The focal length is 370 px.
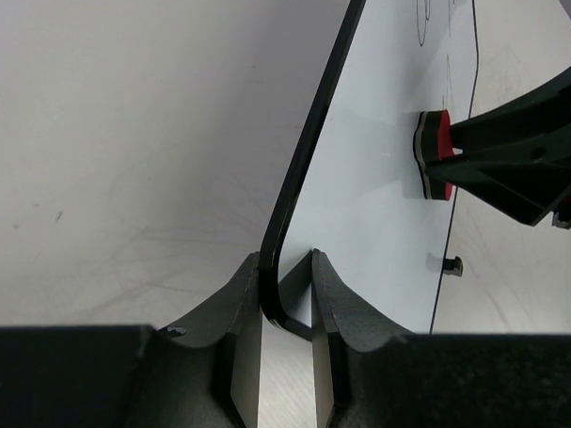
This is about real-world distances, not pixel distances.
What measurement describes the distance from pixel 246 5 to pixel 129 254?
0.28m

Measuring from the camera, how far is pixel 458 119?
39.0cm

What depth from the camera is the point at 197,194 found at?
333mm

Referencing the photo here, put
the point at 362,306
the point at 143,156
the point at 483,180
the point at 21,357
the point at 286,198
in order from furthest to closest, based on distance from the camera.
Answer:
the point at 143,156
the point at 483,180
the point at 286,198
the point at 362,306
the point at 21,357

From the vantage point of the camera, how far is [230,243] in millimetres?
334

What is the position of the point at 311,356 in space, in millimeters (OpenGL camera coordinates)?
(24, -131, -334)

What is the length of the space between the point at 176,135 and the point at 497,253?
1.269ft

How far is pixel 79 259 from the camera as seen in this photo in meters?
0.29

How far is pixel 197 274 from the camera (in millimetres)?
318

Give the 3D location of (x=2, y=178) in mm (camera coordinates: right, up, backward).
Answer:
(-218, 27, -285)

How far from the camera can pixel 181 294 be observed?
31.1cm

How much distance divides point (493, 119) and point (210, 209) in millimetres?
235

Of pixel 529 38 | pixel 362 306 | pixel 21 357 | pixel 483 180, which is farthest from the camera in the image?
pixel 529 38

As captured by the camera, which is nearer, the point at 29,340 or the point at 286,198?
the point at 29,340

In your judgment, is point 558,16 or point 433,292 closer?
point 433,292

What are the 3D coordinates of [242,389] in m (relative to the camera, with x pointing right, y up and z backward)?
(-0.010, -0.042, -0.087)

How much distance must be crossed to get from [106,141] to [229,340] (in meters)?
0.30

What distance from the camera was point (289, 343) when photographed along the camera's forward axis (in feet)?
1.09

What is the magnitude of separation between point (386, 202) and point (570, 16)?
0.70 metres

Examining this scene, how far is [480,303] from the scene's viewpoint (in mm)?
414

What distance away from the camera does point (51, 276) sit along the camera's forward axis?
0.28 m

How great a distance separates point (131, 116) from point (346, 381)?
1.068 feet

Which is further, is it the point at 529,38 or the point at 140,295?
the point at 529,38
